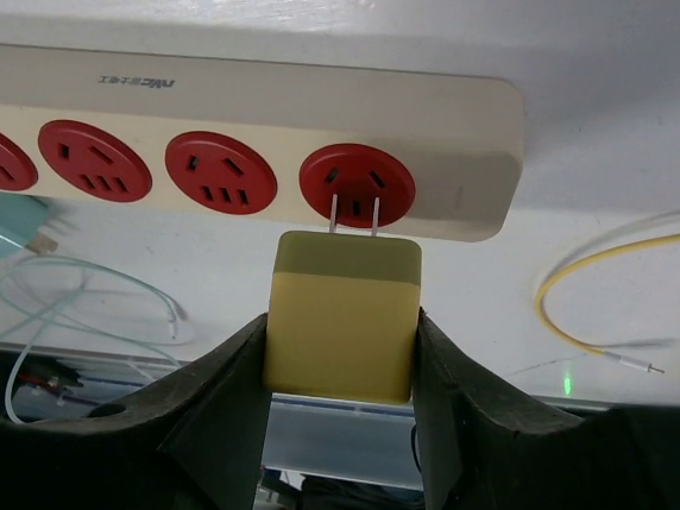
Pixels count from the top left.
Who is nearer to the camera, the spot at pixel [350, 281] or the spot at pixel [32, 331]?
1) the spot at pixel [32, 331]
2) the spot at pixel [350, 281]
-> 2
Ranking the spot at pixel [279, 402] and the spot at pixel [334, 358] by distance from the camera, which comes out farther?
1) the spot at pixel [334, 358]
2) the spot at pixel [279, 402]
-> 2
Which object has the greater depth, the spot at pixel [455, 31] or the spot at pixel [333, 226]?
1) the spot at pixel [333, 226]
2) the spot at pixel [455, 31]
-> 1
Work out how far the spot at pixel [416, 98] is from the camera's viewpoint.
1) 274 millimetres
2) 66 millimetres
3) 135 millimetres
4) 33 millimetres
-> 3
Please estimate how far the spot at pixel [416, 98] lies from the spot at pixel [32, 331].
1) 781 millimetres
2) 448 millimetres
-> 2
